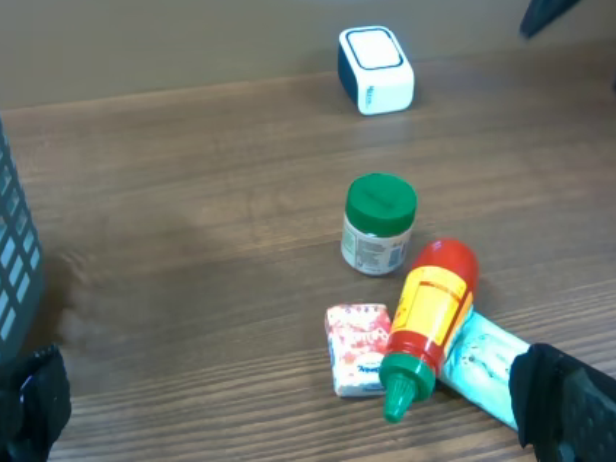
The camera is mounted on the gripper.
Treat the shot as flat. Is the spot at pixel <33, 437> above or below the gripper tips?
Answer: below
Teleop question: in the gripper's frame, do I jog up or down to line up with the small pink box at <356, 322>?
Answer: down
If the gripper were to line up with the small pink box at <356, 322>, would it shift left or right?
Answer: right
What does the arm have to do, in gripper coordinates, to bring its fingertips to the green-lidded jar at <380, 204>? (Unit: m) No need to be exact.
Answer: right: 0.08m / down: 0.12m / forward: 0.32m
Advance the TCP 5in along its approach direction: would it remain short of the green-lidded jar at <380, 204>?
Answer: yep
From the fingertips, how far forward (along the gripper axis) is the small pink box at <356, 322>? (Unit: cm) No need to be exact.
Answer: 25cm
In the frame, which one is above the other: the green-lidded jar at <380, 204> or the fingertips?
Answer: the green-lidded jar at <380, 204>
